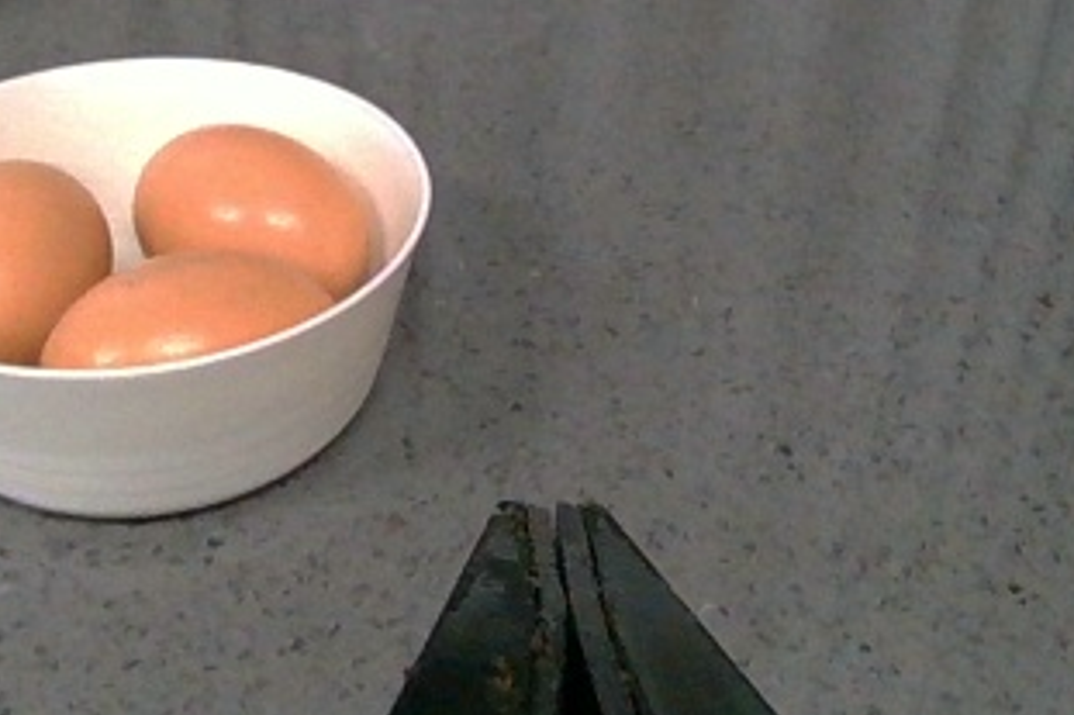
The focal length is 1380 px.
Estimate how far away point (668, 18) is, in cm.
46.8
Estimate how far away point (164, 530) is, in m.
0.26
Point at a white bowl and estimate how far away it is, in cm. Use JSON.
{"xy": [184, 433], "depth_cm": 23.7}
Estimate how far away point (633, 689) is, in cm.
7.7
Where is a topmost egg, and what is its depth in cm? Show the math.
Position in the image: (222, 184)
Edges: (142, 175), (371, 230)
Size in pixels = √((371 - 142)² + (230 - 175)²) = 236 px
Real size ≈ 5.2 cm
Distance from the camera = focal length · real size / size in pixels = 1380 · 5.2 / 236 = 30.4 cm
